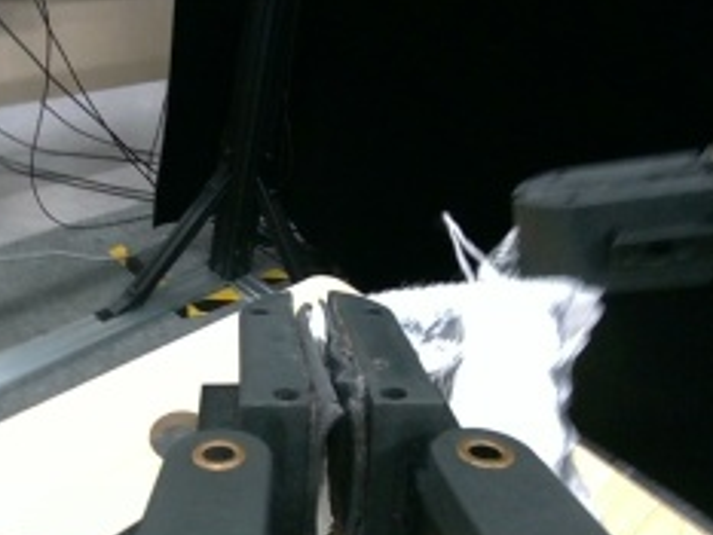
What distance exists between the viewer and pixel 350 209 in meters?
1.443

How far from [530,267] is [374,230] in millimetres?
1256

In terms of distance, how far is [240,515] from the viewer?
0.189 ft

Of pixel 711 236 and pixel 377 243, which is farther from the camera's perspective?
pixel 377 243

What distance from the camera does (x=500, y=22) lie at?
112.1 centimetres

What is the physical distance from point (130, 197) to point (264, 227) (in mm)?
554

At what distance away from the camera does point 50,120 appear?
2.170 m

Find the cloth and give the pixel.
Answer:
[497,337]

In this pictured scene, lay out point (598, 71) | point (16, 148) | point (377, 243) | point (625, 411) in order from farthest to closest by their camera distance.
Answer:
point (16, 148), point (377, 243), point (625, 411), point (598, 71)

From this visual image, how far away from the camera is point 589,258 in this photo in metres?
0.158

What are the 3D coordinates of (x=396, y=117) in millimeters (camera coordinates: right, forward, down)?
(69, 1295, -282)

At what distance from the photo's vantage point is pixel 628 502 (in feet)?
1.720

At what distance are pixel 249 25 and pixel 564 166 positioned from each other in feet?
2.116

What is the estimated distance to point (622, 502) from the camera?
0.522 metres

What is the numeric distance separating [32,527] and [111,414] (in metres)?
0.103

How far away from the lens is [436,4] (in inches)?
46.14

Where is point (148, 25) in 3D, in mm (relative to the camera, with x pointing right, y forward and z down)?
(-538, 1682, -625)

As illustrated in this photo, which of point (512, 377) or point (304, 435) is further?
point (512, 377)
